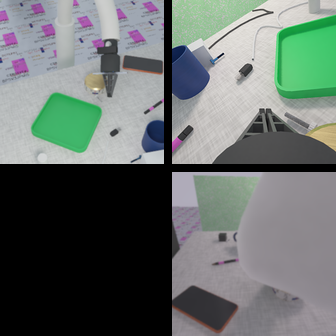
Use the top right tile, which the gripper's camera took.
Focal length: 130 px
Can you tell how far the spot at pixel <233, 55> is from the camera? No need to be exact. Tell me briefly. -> From the viewpoint of this photo, the spot at pixel <233, 55> is 13 inches away.
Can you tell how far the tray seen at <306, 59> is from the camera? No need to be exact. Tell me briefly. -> From the viewpoint of this photo, the tray seen at <306, 59> is 9 inches away.
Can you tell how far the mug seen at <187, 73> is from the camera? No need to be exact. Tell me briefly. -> From the viewpoint of this photo, the mug seen at <187, 73> is 9 inches away.
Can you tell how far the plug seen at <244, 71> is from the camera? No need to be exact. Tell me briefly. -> From the viewpoint of this photo, the plug seen at <244, 71> is 10 inches away.
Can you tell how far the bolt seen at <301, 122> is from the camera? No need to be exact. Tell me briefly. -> From the viewpoint of this photo, the bolt seen at <301, 122> is 6 inches away.
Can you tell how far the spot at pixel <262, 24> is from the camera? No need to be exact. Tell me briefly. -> From the viewpoint of this photo, the spot at pixel <262, 24> is 15 inches away.
